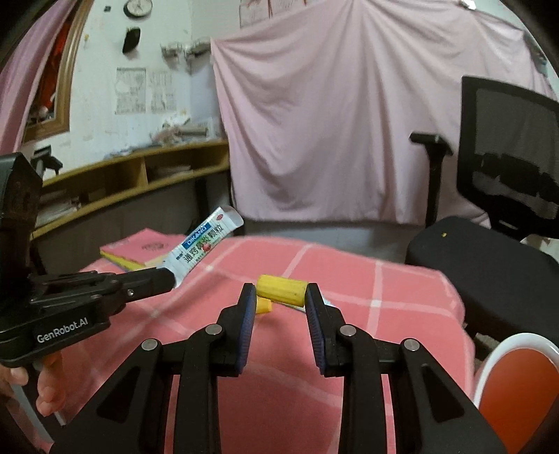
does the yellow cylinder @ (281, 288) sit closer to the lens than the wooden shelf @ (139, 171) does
Yes.
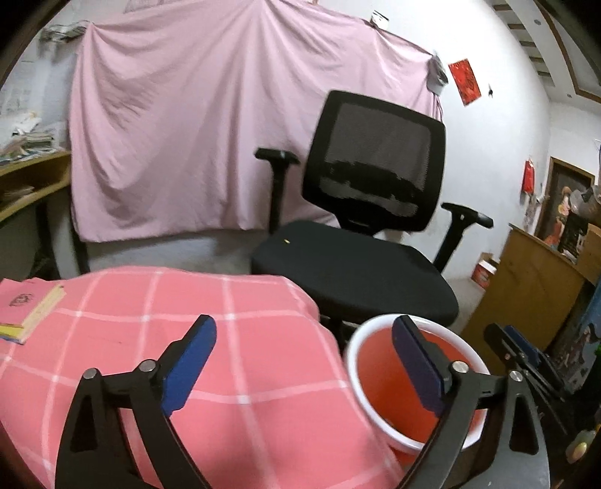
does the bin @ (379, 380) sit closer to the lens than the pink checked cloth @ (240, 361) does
No.
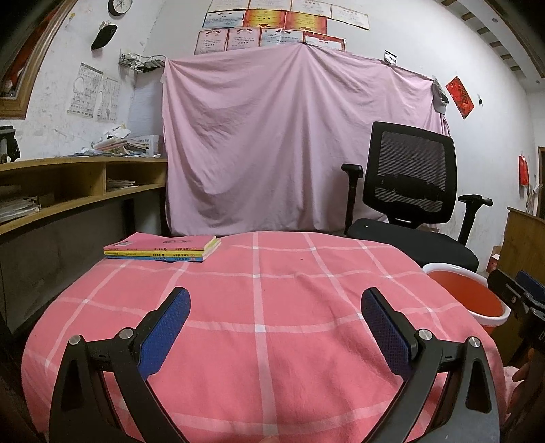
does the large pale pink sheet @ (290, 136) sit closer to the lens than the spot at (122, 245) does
No.
